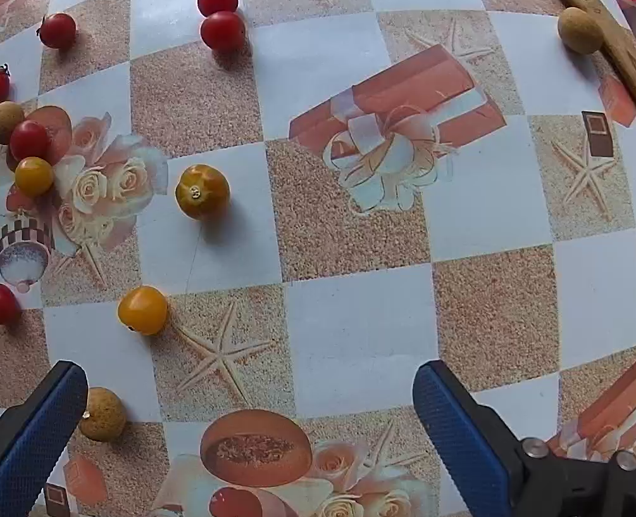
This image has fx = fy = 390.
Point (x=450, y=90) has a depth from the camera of 0.168 meters.
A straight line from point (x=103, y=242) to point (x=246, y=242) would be 0.073 meters long.
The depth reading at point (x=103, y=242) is 0.169 meters.
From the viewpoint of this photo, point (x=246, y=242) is 0.168 meters away.
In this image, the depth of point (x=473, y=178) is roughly 0.167 meters.
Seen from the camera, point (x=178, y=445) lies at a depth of 0.166 meters.
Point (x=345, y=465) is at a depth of 0.163 meters.
